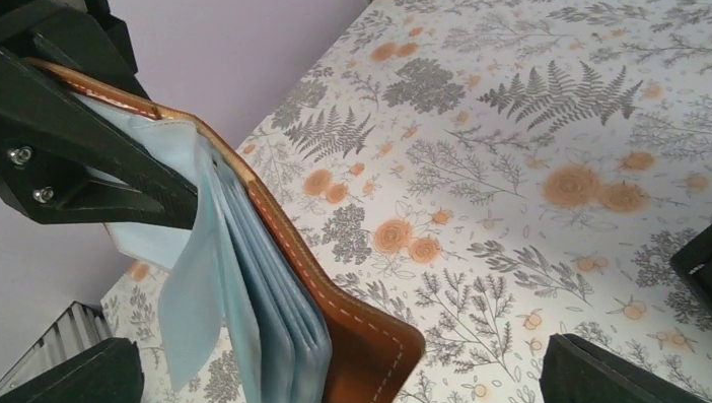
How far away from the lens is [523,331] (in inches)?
13.56

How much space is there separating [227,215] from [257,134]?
61.0 cm

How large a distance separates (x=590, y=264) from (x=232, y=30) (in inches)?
22.55

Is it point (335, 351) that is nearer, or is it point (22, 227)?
point (335, 351)

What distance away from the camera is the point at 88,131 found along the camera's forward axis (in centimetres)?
12.8

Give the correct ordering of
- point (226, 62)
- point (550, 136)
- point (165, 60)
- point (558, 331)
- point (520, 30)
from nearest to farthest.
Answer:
point (558, 331) < point (550, 136) < point (520, 30) < point (165, 60) < point (226, 62)

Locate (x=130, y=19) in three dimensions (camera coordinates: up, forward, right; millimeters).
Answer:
(240, 562, -300)

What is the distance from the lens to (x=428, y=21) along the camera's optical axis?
64.4 cm

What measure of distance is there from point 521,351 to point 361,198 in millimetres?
238

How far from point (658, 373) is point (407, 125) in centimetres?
35.0

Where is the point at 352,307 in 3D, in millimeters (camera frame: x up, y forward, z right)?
(-21, 86, -1)

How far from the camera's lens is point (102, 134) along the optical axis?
129 millimetres

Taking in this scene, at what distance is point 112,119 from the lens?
13.1cm

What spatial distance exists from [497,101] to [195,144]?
1.446ft

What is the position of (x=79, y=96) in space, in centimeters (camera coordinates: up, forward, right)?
(3.2, 13.0, -8.5)

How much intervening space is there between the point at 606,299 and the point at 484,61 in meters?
0.324

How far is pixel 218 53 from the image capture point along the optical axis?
0.654 meters

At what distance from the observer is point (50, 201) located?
6.02 inches

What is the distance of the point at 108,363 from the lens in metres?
0.082

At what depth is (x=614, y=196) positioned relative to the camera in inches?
14.74

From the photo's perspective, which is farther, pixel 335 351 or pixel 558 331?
pixel 558 331

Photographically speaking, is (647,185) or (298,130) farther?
(298,130)

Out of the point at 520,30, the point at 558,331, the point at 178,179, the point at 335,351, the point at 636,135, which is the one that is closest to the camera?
the point at 335,351
